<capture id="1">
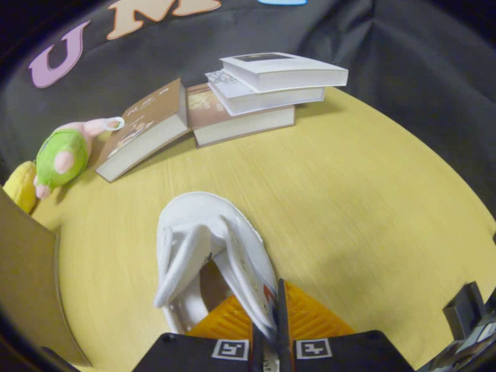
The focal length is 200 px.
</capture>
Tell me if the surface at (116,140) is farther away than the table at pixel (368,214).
yes
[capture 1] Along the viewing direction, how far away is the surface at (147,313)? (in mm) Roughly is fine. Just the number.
150
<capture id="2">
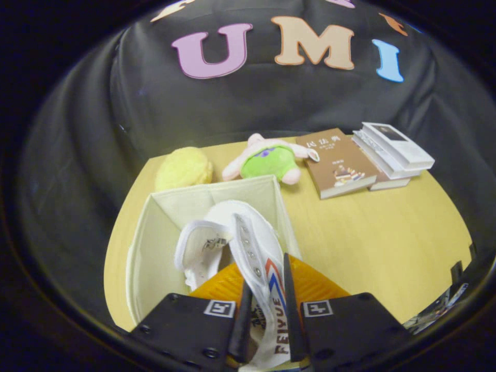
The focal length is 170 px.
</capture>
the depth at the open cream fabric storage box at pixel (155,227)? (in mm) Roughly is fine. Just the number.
226
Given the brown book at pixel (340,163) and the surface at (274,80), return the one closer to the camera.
brown book at pixel (340,163)
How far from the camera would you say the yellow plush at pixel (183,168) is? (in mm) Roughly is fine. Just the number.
400
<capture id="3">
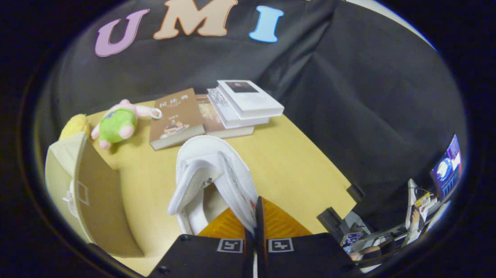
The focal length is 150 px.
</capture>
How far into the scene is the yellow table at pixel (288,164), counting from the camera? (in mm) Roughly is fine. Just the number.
456
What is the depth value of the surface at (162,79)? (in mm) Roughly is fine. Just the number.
620
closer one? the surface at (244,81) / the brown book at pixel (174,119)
brown book at pixel (174,119)
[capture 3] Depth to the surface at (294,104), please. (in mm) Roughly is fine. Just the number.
1105
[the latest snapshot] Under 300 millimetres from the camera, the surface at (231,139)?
no
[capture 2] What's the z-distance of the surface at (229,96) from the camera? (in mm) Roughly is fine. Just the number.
617
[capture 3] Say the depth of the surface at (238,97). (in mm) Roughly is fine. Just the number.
510
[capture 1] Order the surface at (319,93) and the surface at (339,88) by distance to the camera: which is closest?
surface at (319,93)
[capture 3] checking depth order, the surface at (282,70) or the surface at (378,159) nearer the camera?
surface at (378,159)
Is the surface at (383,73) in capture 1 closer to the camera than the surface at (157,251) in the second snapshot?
no
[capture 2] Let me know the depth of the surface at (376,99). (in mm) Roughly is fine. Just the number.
548
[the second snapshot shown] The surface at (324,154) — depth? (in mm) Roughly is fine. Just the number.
461
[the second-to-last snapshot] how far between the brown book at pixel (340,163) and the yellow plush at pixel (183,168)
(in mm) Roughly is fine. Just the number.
410
